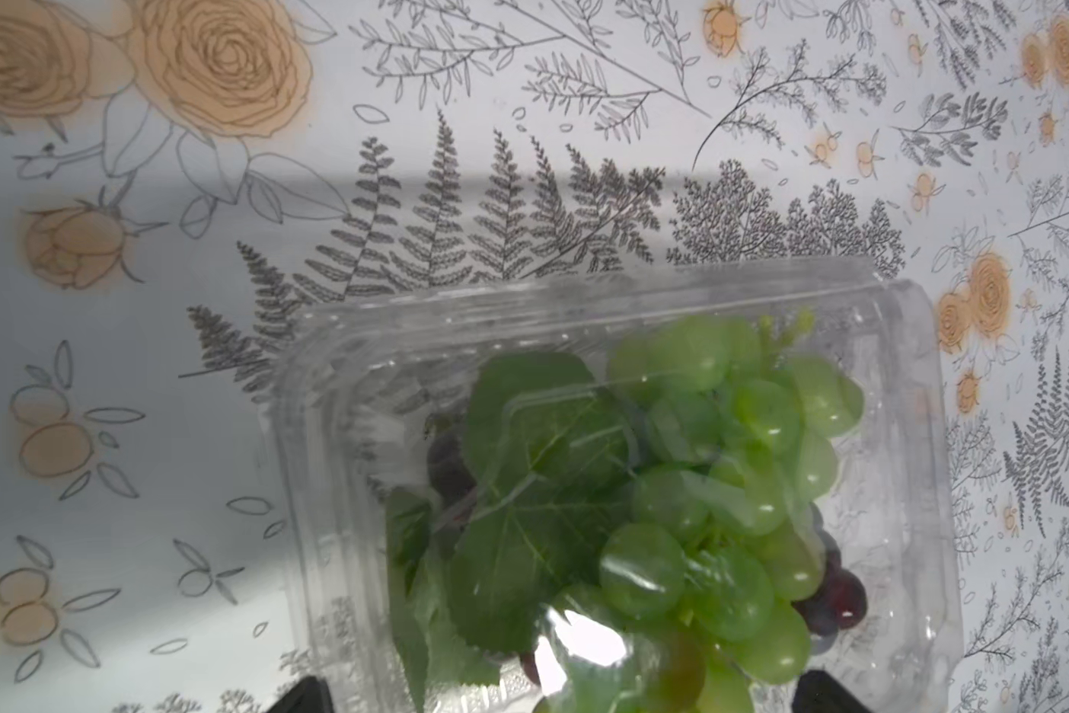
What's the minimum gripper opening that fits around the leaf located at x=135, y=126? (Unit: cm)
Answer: 1.6 cm
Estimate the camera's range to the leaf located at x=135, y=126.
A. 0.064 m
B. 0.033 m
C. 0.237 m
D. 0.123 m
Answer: D
